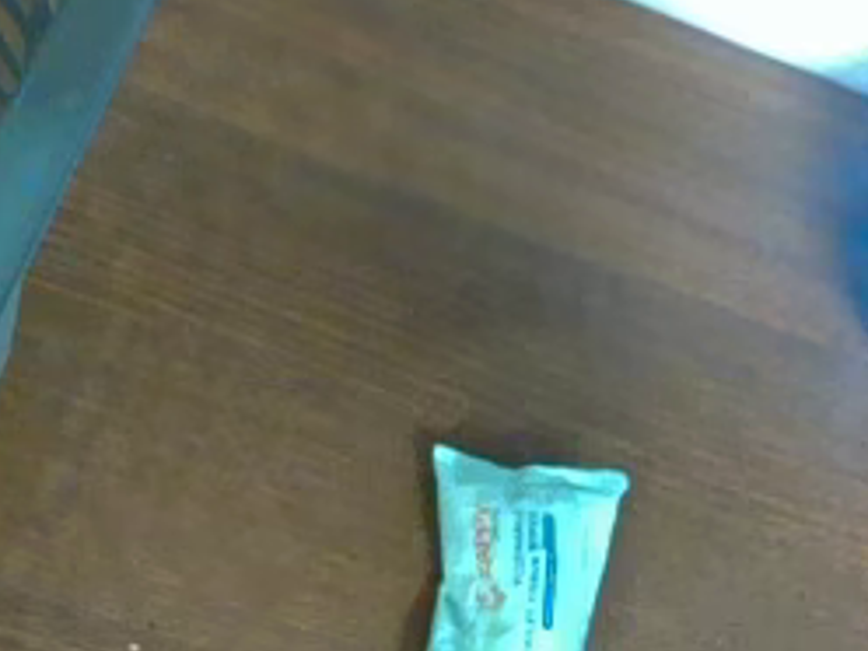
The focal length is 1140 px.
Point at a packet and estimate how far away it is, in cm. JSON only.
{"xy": [530, 516], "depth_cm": 49.2}
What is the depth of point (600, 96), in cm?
57.4
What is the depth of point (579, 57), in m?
0.577
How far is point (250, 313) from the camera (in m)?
0.516
